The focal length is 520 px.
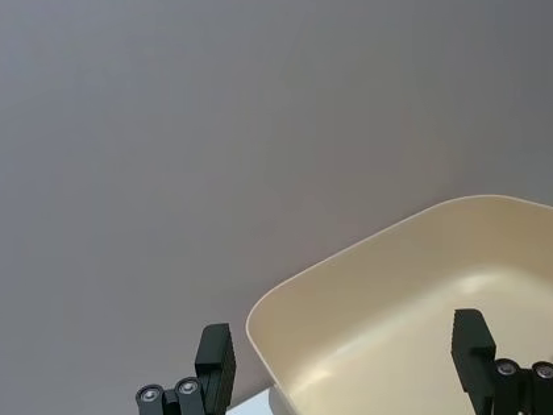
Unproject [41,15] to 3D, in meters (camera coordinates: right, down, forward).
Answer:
(-0.125, -0.103, 0.292)

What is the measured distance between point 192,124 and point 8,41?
0.353ft

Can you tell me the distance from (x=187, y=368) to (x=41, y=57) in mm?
223

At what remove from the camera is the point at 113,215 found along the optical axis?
0.330 m

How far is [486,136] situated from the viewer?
1.477ft

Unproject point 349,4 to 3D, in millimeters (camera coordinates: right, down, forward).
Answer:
(52, -142, 367)

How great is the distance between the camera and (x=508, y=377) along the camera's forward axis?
0.144 m

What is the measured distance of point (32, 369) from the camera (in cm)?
33.0

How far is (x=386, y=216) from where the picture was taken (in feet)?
1.380

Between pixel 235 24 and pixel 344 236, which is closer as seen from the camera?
pixel 235 24

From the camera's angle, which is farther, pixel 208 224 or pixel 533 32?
pixel 533 32

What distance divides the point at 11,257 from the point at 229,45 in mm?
184

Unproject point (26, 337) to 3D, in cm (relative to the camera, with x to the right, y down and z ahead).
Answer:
(-15.3, 8.0, 32.4)

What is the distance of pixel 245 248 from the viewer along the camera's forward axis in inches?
14.73

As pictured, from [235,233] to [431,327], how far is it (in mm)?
171

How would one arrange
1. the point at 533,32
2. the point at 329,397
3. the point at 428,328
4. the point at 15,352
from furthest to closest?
the point at 533,32, the point at 428,328, the point at 329,397, the point at 15,352

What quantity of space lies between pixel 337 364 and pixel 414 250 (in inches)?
4.52

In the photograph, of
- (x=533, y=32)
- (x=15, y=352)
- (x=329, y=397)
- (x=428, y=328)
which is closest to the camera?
(x=15, y=352)

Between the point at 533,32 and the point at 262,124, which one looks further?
the point at 533,32

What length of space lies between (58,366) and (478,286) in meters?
0.328

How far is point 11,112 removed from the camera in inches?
11.63

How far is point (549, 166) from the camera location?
493mm

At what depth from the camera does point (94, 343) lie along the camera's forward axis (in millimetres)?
343
